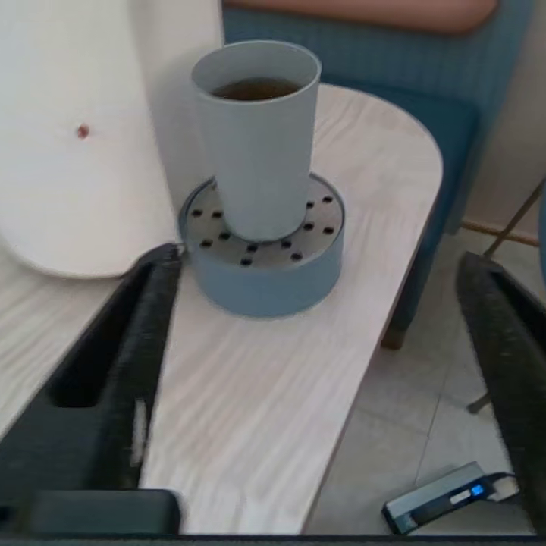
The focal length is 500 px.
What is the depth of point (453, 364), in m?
1.202
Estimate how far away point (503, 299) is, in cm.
10.9
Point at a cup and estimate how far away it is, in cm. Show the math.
Position in the image: (257, 76)
Edges: (256, 41), (256, 240)
Span in the image = 240 − 41 = 199 px
True span ≈ 12.8 cm
Depth = focal length × true span ÷ span in the image = 500 × 12.8 ÷ 199 = 32.2 cm
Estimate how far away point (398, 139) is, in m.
0.516
